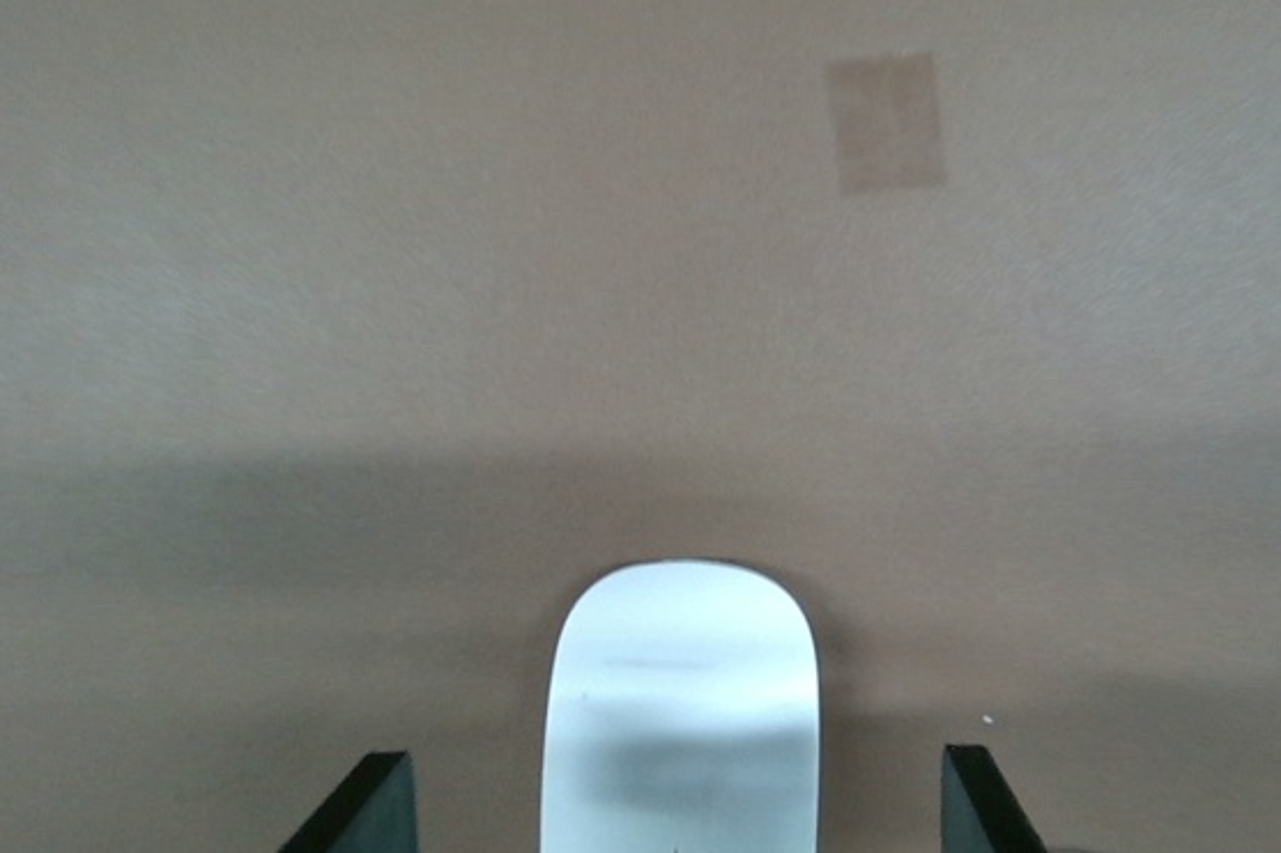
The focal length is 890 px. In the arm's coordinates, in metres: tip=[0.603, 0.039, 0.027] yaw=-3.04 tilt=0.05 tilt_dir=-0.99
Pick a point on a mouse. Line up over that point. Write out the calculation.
Mouse: pixel (681, 771)
Spot straight below the gripper: (692, 717)
Gap right in the image: about -0.002 m
Gap up in the image: about -0.012 m
Image right, in the arm's axes = (cos(yaw), sin(yaw)) = (cos(-3.04), sin(-3.04)) = (-0.995, -0.101)
Image up, in the arm's axes = (-sin(yaw), cos(yaw)) = (0.101, -0.995)
Move = gap right * image right + gap up * image up = -0.002 * (-0.995, -0.101) + (-0.012) * (0.101, -0.995) = (0.001, 0.012) m
New position = tip + move = (0.603, 0.039) + (0.001, 0.012) = (0.604, 0.051) m
Distance to move = sqrt(0.001^2 + 0.012^2) = 0.012 m
Lined up before moving (within 0.02 m)? 0.012 < 0.02, so yes
